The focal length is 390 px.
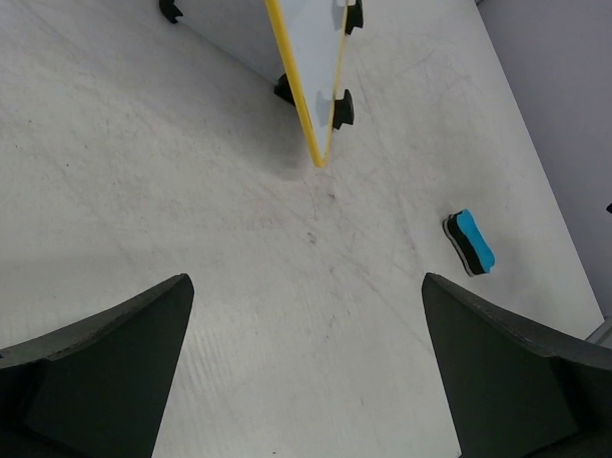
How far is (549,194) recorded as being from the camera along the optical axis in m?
0.738

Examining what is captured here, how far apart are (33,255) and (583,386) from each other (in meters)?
0.217

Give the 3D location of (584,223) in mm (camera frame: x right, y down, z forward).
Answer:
(538, -11, 744)

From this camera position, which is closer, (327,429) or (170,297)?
(170,297)

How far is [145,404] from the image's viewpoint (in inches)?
4.24

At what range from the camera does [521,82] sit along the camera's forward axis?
814mm

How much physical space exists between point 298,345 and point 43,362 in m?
0.209

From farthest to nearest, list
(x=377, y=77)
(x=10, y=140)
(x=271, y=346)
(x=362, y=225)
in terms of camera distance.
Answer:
(x=377, y=77), (x=362, y=225), (x=271, y=346), (x=10, y=140)

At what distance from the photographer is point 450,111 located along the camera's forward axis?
56.0 cm

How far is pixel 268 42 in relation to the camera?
353 millimetres

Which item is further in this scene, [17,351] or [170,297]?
[170,297]

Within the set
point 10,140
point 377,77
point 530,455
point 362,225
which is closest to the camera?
point 530,455

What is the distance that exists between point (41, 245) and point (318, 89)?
19.7cm

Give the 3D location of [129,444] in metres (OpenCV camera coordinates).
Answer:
(-0.045, 0.055, 0.099)

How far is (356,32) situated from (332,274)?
310 millimetres

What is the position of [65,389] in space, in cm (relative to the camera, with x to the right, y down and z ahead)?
(-4.5, 3.0, 7.4)

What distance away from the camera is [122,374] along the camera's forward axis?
9.5 centimetres

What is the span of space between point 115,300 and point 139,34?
182mm

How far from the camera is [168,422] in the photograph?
200mm

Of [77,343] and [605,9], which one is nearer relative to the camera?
[77,343]

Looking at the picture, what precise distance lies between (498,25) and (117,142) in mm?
896

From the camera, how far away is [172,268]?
22.9 centimetres

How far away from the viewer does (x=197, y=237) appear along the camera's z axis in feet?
0.805
